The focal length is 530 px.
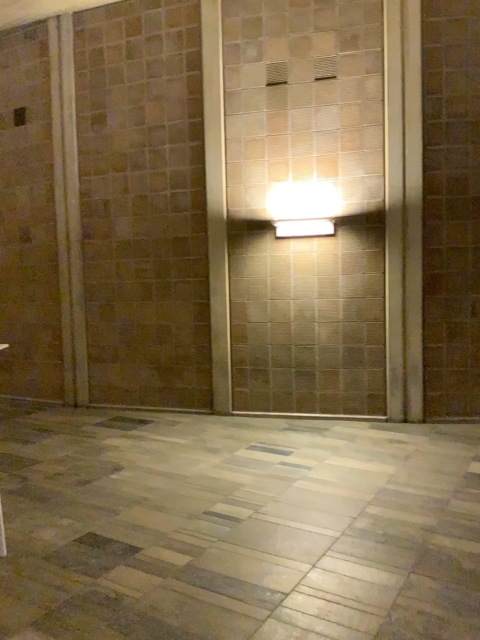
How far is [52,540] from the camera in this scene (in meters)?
3.09

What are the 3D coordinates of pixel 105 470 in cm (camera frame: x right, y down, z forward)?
(-106, 125, 422)

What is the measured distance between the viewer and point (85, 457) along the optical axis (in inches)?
178

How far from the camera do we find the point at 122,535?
10.3 feet

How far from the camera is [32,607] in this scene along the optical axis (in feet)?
8.03

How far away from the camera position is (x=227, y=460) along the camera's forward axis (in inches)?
175

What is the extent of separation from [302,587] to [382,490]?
4.49 ft

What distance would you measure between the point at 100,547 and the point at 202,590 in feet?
2.47

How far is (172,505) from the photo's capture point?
11.6 feet

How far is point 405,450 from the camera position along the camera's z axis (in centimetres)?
451

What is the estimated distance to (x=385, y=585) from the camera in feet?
8.39

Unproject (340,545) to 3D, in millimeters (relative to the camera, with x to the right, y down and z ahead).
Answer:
(563, 1293, 2961)

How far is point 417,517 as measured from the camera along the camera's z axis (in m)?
3.28

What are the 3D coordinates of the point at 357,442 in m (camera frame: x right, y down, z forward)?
(1.06, 1.16, 4.76)
